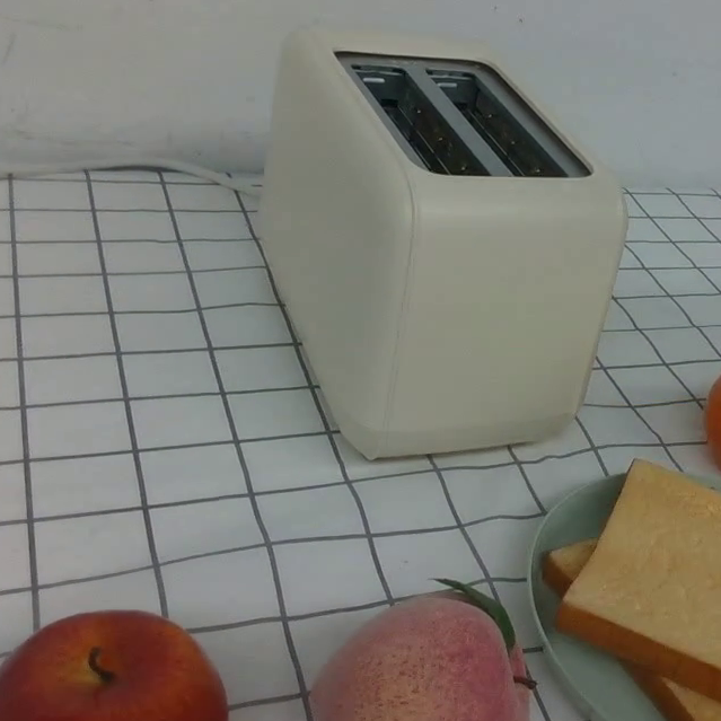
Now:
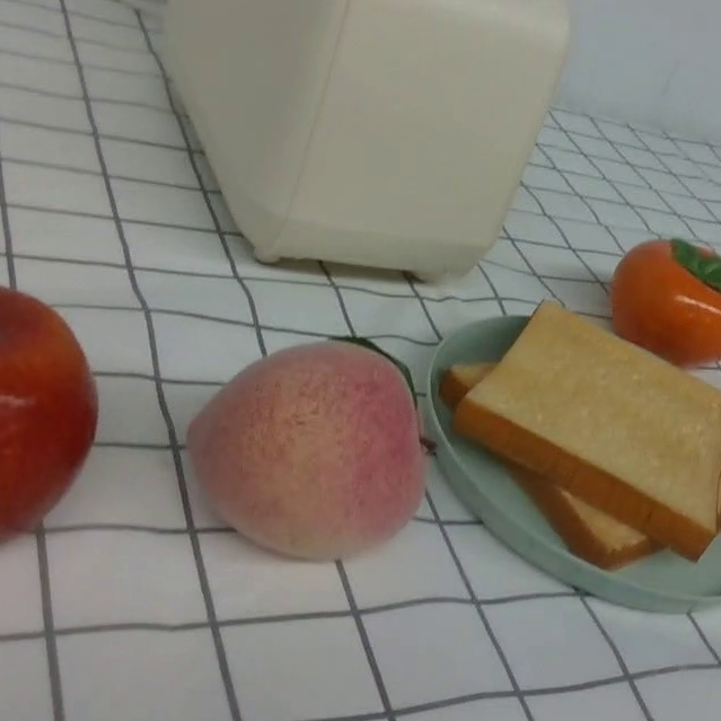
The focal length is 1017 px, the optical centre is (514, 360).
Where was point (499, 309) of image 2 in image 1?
[596, 462]
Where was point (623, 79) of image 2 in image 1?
[705, 150]
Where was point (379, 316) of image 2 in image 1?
[482, 495]
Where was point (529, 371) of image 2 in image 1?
[625, 552]
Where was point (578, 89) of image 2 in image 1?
[660, 169]
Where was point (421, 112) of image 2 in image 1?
[492, 318]
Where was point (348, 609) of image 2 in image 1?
out of view
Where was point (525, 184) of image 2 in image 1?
[614, 295]
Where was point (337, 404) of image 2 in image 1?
[436, 677]
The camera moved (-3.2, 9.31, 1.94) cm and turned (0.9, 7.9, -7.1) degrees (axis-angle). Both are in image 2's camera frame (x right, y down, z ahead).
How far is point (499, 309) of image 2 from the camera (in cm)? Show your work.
Same point in image 1: (596, 462)
Lens distortion: small
Corrected for the turn = (596, 462) rotated by (-0.9, -7.9, 7.1) degrees = (442, 479)
Shift in y = 479 - 309 = 170 px
Pixels from centre = 479 - 360 = 119 px
Depth = (focal length × move down - pixels from centre × move ahead) / shift = (1017 × 9.31 - 119 × 1.94) / 170 = (9468.27 - 230.86) / 170 = 9237.41 / 170 = 54.3 cm
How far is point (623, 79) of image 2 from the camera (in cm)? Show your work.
Same point in image 1: (705, 150)
Lens distortion: small
Corrected for the turn = (705, 150) rotated by (-0.9, -7.9, 7.1) degrees = (585, 186)
Shift in y = 186 - 79 = 107 px
Pixels from centre = 186 - 360 = -174 px
Depth = (focal length × move down - pixels from centre × move ahead) / shift = (1017 × 9.31 - (-174) × 1.94) / 107 = (9468.27 - (-337.56)) / 107 = 9805.83 / 107 = 91.6 cm
